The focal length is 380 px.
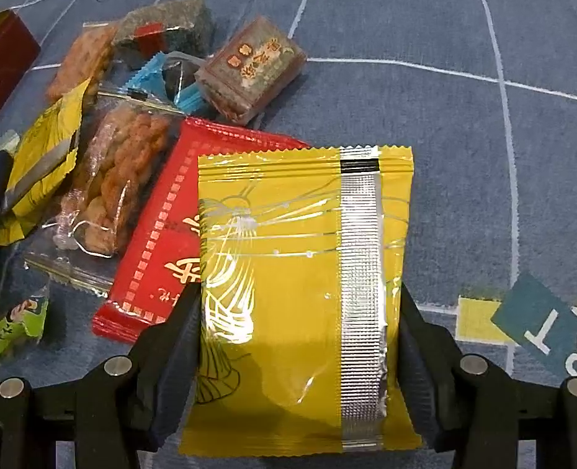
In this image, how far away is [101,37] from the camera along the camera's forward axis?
0.218 meters

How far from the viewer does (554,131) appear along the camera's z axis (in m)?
0.157

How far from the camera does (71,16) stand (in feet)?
0.913

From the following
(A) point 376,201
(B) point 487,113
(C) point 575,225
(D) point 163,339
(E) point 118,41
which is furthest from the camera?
(E) point 118,41

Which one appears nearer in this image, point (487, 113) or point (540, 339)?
point (540, 339)

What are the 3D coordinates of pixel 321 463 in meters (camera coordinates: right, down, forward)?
(0.012, 0.084, 0.122)

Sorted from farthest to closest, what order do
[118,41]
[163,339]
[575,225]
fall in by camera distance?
[118,41], [575,225], [163,339]

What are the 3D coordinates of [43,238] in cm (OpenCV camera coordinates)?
(-13.0, 0.6, 17.3)

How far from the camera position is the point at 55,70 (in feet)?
0.796

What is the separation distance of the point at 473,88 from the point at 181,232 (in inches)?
6.32

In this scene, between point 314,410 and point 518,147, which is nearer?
point 314,410

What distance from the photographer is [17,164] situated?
0.593ft

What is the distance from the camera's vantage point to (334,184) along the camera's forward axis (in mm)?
111

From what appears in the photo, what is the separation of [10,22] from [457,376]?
1.215 feet

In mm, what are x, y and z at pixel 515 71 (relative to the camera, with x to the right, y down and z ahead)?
(129, -89, 175)

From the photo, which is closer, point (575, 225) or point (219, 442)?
point (219, 442)

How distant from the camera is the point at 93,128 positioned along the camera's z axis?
0.553 feet

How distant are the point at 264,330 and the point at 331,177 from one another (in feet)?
0.158

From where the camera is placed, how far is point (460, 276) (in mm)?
140

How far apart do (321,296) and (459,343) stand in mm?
67

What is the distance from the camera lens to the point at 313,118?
181 millimetres

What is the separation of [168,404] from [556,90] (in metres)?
0.230

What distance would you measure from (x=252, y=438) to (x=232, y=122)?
5.61 inches
